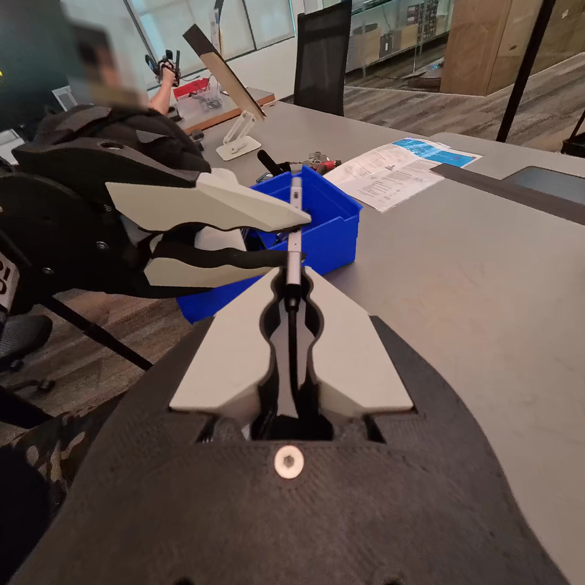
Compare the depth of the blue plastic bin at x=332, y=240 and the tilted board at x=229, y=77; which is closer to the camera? The blue plastic bin is in front.
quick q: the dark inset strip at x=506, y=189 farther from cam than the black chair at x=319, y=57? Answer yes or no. no
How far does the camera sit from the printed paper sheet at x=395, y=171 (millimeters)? It's about 585 mm away.
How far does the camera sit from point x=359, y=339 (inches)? 3.3 in.
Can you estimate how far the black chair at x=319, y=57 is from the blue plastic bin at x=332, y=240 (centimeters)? About 148.2 cm, straight-line.
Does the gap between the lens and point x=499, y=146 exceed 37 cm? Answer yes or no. yes
